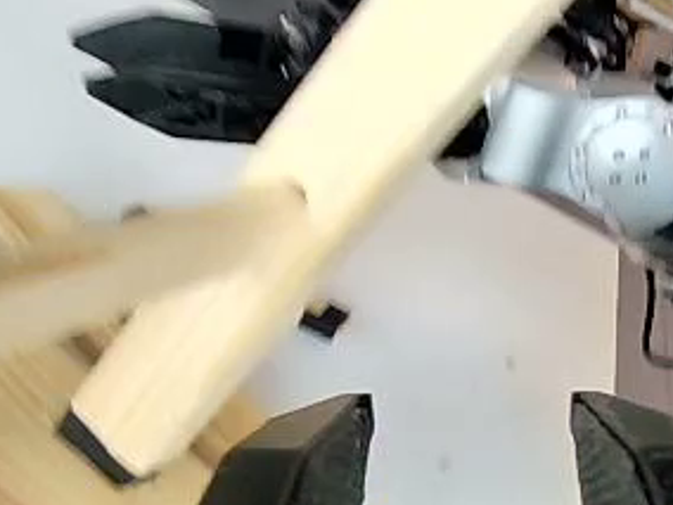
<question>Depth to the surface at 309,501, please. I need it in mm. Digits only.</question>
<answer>70</answer>
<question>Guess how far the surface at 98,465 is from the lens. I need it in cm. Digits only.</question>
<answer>25.1</answer>
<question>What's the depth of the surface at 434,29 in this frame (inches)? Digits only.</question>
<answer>8.2</answer>
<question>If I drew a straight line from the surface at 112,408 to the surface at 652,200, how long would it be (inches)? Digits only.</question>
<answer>9.1</answer>
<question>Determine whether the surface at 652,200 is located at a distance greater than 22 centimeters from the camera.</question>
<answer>yes</answer>
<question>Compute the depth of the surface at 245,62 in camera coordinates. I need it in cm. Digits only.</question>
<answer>28.8</answer>
